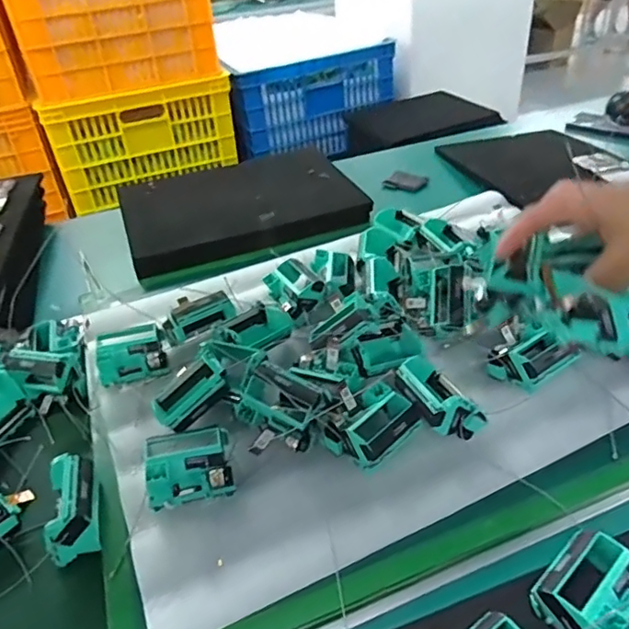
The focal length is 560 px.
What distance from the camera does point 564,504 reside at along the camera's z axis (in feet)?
1.468

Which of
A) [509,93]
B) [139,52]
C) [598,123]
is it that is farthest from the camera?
[509,93]

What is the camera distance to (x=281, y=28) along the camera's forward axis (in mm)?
2125

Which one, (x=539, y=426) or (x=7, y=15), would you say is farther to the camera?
(x=7, y=15)

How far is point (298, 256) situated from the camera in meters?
0.683

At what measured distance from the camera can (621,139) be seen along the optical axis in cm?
117.4

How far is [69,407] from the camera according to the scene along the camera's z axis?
1.949 ft

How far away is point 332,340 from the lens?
0.542 m

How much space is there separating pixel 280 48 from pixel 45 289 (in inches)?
67.47

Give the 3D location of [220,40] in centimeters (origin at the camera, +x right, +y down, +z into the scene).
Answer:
(-35.9, -104.7, 213.3)

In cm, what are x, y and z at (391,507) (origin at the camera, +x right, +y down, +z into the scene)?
(6.1, 15.4, 44.7)

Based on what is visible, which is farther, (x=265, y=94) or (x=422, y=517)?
(x=265, y=94)

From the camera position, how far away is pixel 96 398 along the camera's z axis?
578 mm

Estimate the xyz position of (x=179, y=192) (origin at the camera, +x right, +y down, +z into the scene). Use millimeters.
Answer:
(-218, -197, 903)

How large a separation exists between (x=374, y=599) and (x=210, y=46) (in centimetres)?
135.8

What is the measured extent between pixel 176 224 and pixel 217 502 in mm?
496

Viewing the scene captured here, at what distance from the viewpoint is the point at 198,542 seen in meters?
0.437

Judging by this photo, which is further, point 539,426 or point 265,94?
point 265,94

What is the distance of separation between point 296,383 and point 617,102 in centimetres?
112.1

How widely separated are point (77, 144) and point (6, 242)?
2.447 feet

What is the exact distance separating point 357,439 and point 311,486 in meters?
0.053

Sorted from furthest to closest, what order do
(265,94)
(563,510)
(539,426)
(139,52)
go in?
(265,94) → (139,52) → (539,426) → (563,510)

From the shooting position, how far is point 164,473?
44.8 centimetres
